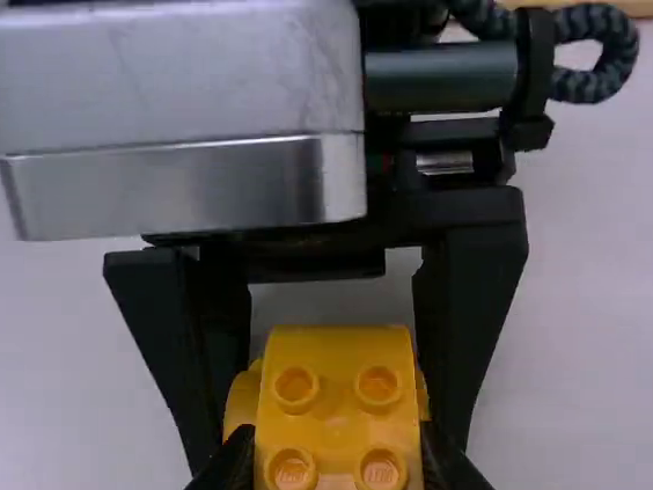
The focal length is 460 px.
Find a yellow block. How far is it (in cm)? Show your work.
Location: (337, 458)
Opposite edges: (256, 441), (419, 441)
Size in pixels = 419 − 256 = 163 px
Physical size ≈ 3.0 cm
Depth = focal length × physical size / size in pixels = 460 × 3.0 / 163 = 8.5 cm
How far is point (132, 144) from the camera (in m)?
0.067
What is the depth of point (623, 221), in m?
0.193
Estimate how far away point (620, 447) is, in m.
0.139
